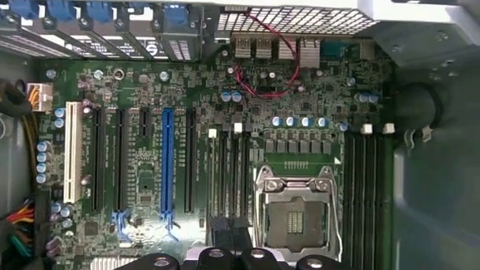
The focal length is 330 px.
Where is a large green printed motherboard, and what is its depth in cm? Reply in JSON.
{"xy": [174, 153], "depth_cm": 29.3}
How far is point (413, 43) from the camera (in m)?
0.22
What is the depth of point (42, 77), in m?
0.29
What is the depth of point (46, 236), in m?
0.28
